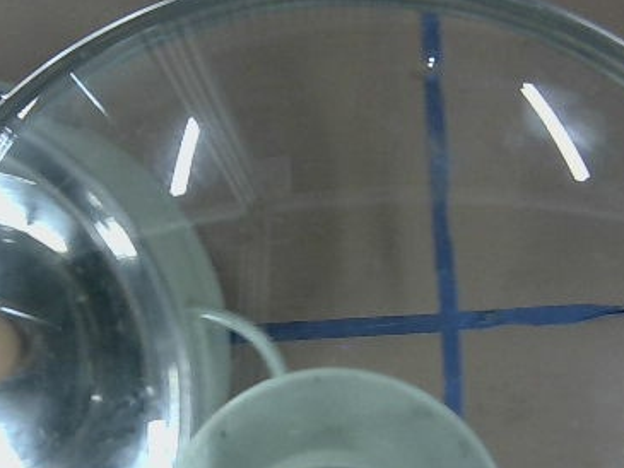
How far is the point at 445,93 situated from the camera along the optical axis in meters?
0.383

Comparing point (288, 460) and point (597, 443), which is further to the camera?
point (597, 443)

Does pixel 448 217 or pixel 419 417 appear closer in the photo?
pixel 419 417

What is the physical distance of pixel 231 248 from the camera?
0.400 m

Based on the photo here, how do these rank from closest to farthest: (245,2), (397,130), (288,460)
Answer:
(288,460)
(245,2)
(397,130)

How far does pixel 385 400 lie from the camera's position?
6.22 inches

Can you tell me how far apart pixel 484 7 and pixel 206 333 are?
0.467 ft

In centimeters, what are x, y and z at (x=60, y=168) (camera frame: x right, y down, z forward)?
(-6.9, -1.8, 21.5)

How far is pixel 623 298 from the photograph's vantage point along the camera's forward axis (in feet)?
1.334

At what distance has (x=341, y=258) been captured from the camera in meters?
0.406

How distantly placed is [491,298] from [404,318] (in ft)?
0.149

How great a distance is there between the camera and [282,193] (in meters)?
0.398

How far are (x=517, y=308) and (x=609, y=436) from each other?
0.270ft

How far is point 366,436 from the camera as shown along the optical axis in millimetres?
156

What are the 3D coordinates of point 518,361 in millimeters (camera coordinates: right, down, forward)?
(106, 65, 407)

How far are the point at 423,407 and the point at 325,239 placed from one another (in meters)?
0.249

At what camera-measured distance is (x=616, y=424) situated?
40.7 cm

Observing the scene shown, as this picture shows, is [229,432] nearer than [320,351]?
Yes

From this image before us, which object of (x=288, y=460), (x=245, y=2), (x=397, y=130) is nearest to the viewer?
(x=288, y=460)

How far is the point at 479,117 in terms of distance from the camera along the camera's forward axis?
0.389m

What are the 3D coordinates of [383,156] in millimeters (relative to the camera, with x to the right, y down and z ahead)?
(35, -38, 398)

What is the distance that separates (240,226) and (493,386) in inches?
6.05
